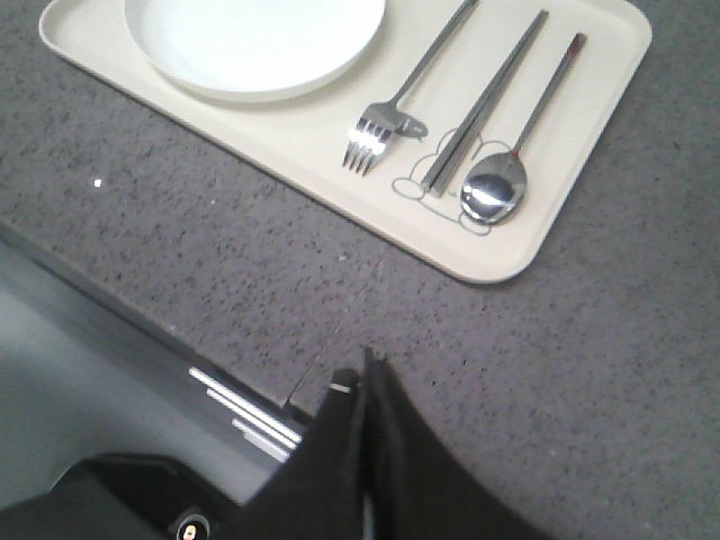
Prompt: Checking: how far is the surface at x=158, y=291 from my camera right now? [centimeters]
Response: Approximately 31.3 cm.

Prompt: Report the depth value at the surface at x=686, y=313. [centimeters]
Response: The depth is 31.5 cm.

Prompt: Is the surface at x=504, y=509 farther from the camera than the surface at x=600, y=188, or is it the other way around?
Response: The surface at x=600, y=188, by depth.

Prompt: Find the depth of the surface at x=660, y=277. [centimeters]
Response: I'd say 32.5 cm.

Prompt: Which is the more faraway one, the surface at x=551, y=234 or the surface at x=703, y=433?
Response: The surface at x=551, y=234, by depth.

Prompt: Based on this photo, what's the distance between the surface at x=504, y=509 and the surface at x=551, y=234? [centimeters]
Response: Roughly 29.2 cm.

